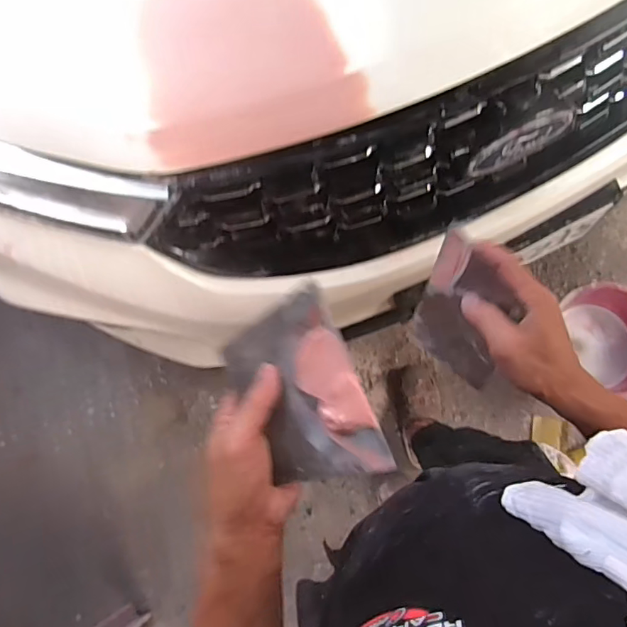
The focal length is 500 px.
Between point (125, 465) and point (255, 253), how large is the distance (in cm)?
99.9

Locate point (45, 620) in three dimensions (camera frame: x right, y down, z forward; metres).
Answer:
(-0.709, 0.823, 1.431)

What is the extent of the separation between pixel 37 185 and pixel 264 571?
517 mm

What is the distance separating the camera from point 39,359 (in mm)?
1543

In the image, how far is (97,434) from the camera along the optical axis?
59.17 inches

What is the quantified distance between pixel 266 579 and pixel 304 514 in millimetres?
1045

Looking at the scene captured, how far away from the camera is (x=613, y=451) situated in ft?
0.976

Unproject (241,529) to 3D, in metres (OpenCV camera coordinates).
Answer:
(-0.049, 0.152, 0.362)

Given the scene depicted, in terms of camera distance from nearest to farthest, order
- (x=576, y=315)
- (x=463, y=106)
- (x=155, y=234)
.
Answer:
(x=463, y=106), (x=155, y=234), (x=576, y=315)

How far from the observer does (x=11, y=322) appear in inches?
61.21

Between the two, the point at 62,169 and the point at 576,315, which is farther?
the point at 576,315

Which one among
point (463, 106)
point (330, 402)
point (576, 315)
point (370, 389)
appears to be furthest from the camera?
point (370, 389)

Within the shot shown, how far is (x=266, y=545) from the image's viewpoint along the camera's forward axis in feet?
1.226

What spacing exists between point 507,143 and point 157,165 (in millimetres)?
434

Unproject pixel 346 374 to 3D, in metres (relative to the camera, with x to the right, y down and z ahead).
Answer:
(0.025, 0.043, 0.358)

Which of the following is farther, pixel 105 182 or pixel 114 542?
pixel 114 542

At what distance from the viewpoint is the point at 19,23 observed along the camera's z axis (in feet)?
2.334

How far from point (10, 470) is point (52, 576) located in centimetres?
31.5

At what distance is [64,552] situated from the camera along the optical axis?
146.5cm

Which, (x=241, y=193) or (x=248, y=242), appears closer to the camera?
(x=241, y=193)

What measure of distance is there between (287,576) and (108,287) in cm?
98.5

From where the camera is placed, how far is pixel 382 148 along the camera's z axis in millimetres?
613

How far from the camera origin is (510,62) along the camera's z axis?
55.2 centimetres
